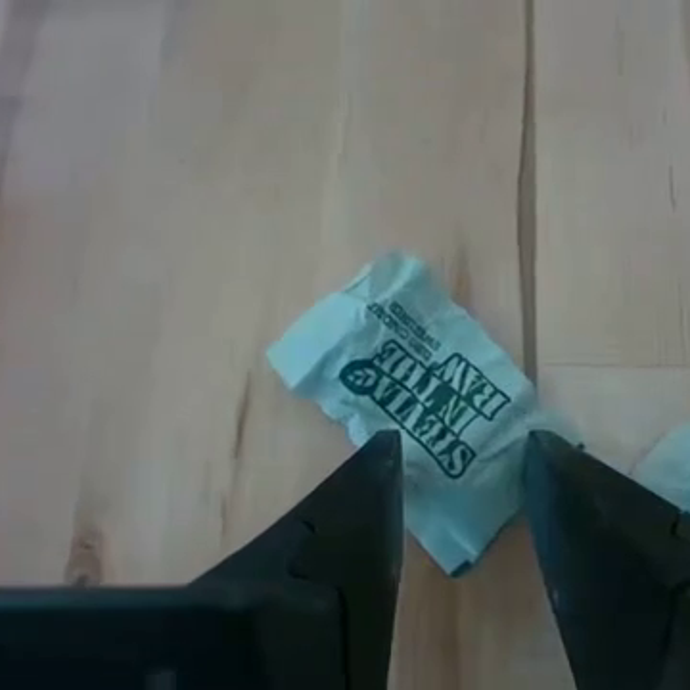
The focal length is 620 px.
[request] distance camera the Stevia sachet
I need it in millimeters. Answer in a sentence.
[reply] Seen from the camera, the Stevia sachet lies at a depth of 110 mm.
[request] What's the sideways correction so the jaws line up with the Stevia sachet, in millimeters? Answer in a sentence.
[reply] I need to move sideways to line up with the Stevia sachet, and the move is 10 mm left.
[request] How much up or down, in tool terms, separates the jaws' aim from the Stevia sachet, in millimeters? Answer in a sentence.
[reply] To line the gripper up with the Stevia sachet in its own frame, it must move 9 mm up.
